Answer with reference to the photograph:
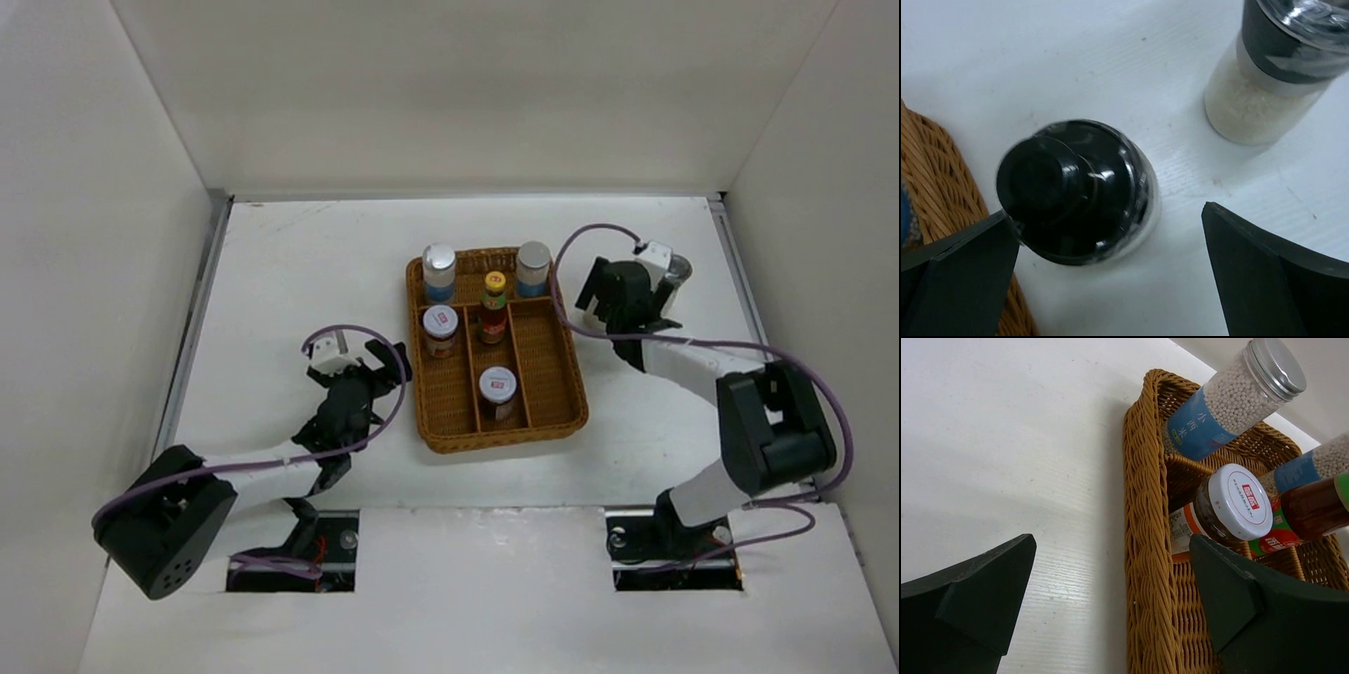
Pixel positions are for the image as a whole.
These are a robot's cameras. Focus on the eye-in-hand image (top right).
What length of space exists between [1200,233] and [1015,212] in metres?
0.155

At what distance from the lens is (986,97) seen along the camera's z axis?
0.252 meters

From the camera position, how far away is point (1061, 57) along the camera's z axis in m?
0.250

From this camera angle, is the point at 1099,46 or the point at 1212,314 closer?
the point at 1212,314

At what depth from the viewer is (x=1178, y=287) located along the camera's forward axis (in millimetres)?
211

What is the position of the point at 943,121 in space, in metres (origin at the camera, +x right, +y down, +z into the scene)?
(-0.148, -0.038, 0.254)

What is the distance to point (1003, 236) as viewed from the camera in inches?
4.88

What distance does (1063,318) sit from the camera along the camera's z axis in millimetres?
217

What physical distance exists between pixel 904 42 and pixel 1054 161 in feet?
0.905

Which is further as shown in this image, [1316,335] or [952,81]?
[952,81]

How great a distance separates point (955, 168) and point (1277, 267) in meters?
0.218

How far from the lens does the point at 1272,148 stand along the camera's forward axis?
0.219m

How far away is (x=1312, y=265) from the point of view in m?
0.074

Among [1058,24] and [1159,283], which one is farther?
[1058,24]

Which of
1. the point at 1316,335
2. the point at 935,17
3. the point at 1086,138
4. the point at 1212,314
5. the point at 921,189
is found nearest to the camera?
the point at 1316,335

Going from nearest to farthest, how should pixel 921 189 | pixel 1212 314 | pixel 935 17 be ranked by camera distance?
pixel 921 189, pixel 1212 314, pixel 935 17

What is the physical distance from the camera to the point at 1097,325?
213 mm

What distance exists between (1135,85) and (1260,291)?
0.600 ft

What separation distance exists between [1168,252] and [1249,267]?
0.410 feet

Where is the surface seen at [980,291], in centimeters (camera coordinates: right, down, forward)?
(-4.9, 4.2, 10.4)

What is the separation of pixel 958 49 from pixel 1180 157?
0.207 metres

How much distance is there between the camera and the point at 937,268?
8.0 cm

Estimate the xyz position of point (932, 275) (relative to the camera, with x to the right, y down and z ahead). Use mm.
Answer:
(-49, 27, 78)
